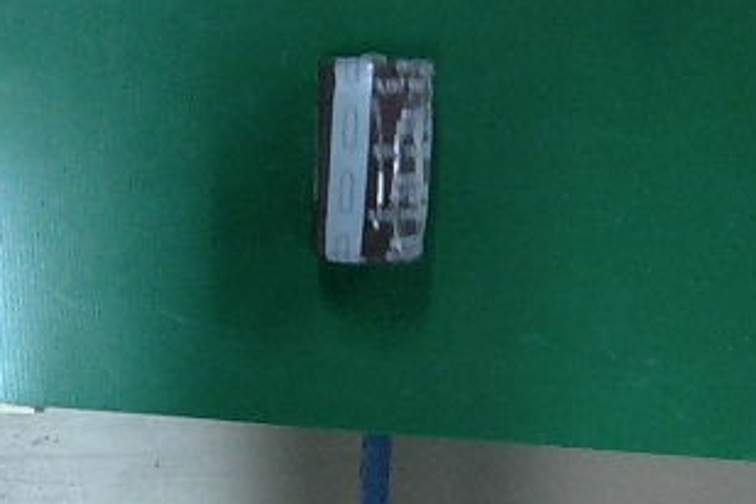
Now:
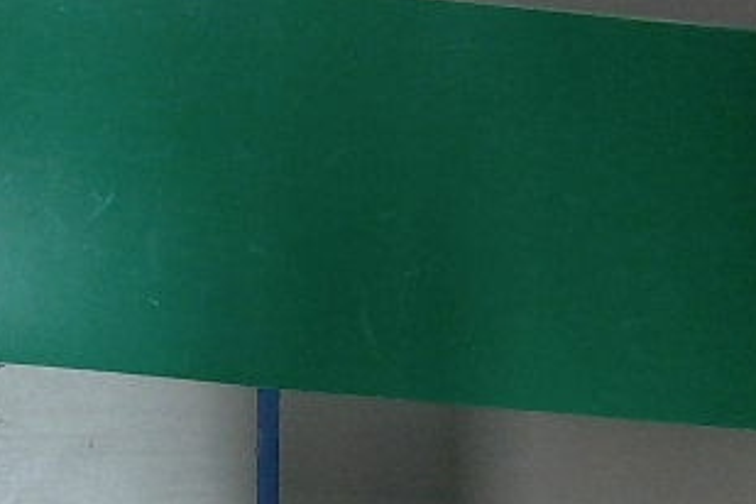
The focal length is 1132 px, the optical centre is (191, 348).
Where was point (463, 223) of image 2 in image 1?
[659, 220]
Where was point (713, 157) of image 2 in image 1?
out of view
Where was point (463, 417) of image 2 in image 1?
hidden
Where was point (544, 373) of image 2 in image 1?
[753, 412]
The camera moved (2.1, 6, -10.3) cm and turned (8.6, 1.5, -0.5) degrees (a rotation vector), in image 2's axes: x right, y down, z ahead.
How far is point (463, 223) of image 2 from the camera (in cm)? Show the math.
In image 1: (659, 220)
Lens distortion: small
With the camera's turn undone = (659, 220) rotated by (-8.6, -1.5, 0.5) degrees = (623, 395)
Disparity in y = 395 - 223 = 172 px
Pixels from centre = 395 - 348 = 47 px
Depth = (focal length * move down - pixels from centre * move ahead) / disparity = (1132 * 6 - 47 * (-10.3)) / 172 = (6792 - (-484.1)) / 172 = 7276.1 / 172 = 42.3 cm
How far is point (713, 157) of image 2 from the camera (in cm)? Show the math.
In image 1: out of view, so can't triangulate
Depth: about 42.5 cm
